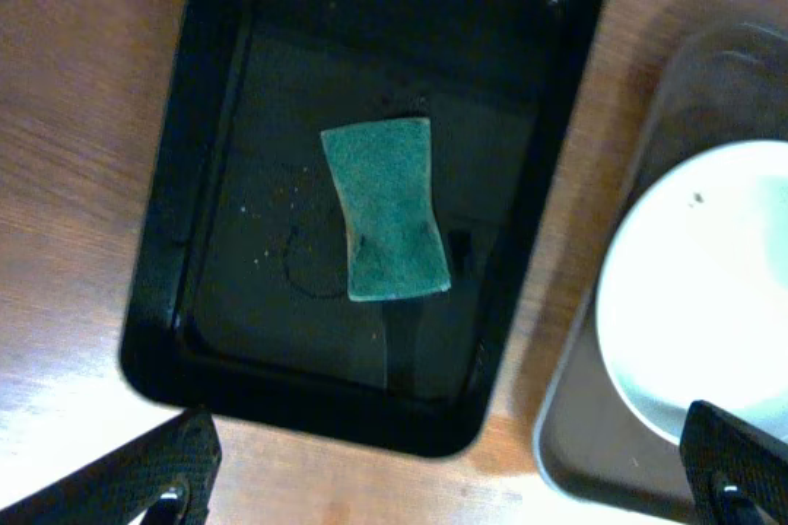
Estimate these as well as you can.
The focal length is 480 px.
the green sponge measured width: 46 mm
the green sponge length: 89 mm
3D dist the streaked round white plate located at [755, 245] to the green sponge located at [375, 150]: 236 mm
